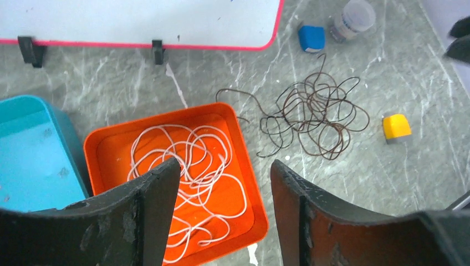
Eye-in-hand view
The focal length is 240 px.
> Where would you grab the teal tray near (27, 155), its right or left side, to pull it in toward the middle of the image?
right
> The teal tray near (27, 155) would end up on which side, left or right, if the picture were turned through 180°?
right
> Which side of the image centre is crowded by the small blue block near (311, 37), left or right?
right
